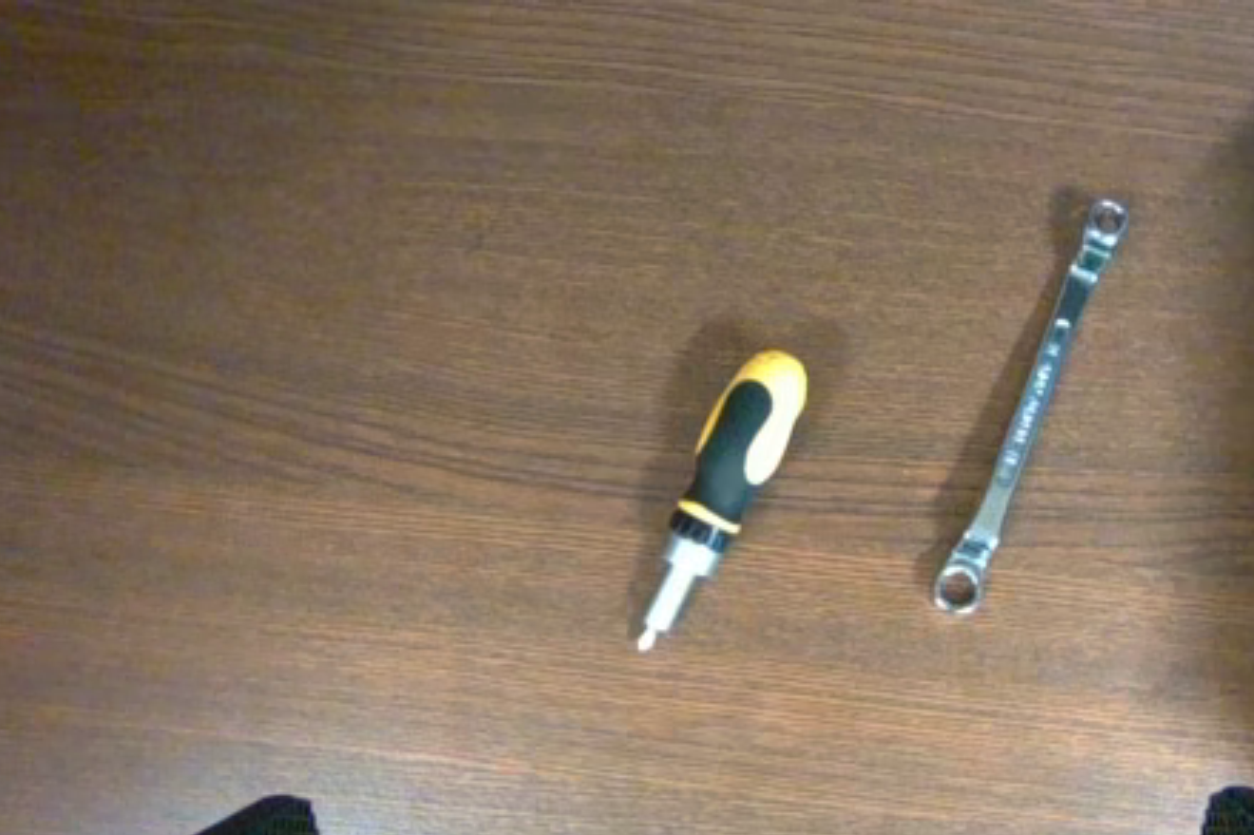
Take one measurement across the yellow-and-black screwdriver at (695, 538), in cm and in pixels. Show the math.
Actual span ≈ 12.0 cm
Edge pixels: (641, 647), (787, 354)
Span in pixels = √((787 - 641)² + (647 - 354)²) = 327 px
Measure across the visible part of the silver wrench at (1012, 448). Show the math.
Actual span ≈ 16.8 cm
Edge pixels: (949, 612), (1109, 200)
Span in pixels = √((1109 - 949)² + (612 - 200)²) = 442 px
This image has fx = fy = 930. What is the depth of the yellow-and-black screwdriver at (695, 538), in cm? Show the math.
Depth = focal length × actual span / span in pixels = 930 × 12.0 / 327 = 34.1 cm
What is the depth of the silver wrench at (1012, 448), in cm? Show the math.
Depth = focal length × actual span / span in pixels = 930 × 16.8 / 442 = 35.3 cm
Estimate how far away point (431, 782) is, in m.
0.350
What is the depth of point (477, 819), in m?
0.349
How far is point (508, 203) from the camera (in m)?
0.366
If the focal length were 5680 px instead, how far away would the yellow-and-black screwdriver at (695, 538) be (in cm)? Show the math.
Depth = focal length × actual span / span in pixels = 5680 × 12.0 / 327 = 208.4 cm
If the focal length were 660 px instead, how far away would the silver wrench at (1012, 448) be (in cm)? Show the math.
Depth = focal length × actual span / span in pixels = 660 × 16.8 / 442 = 25.1 cm
